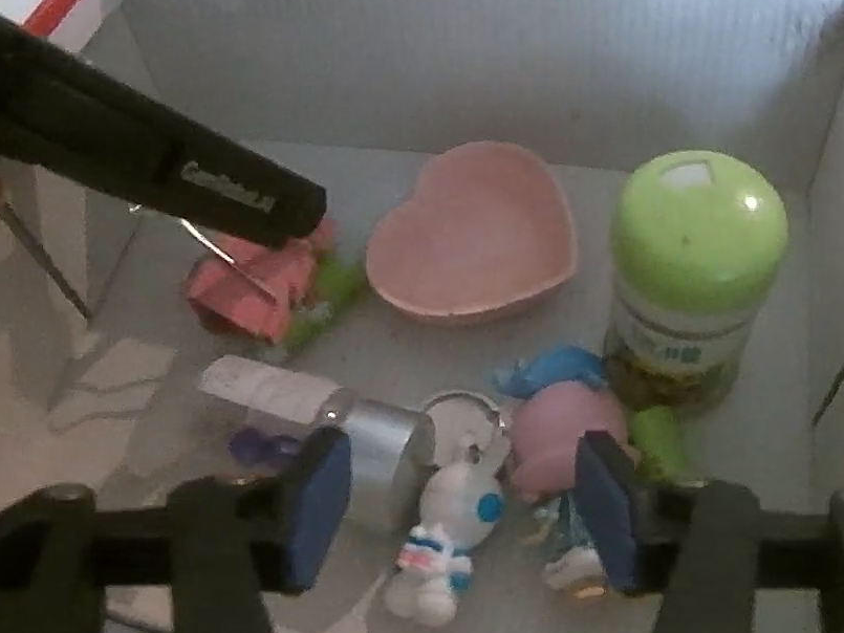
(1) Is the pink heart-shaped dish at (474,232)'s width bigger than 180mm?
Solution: nope
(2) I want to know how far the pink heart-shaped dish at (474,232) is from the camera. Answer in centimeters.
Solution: 26.5cm
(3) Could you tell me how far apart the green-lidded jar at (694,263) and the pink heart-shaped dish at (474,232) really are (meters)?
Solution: 0.101m
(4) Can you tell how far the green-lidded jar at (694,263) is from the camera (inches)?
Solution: 7.0in
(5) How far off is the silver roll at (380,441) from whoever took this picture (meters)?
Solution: 0.204m
